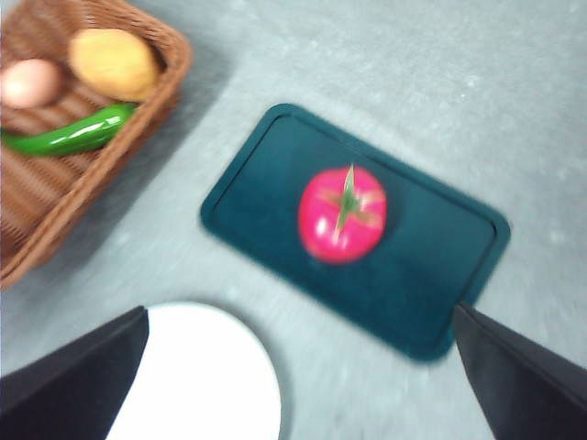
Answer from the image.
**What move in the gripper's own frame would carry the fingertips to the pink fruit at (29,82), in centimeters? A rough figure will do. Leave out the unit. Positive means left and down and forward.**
(26, -5, 32)

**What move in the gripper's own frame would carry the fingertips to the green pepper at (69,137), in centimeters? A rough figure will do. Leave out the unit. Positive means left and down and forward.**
(22, 0, 29)

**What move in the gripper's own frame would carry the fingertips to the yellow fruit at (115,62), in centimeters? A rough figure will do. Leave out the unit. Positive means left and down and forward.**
(17, -7, 30)

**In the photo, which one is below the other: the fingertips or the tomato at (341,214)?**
the fingertips

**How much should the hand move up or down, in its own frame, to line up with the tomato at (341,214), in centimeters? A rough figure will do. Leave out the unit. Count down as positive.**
4

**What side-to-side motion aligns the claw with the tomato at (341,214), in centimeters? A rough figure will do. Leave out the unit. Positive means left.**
-3

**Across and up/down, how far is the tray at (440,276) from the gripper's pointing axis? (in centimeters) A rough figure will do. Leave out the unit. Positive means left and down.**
(-13, 11)

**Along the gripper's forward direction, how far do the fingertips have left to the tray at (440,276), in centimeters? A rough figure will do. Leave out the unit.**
23

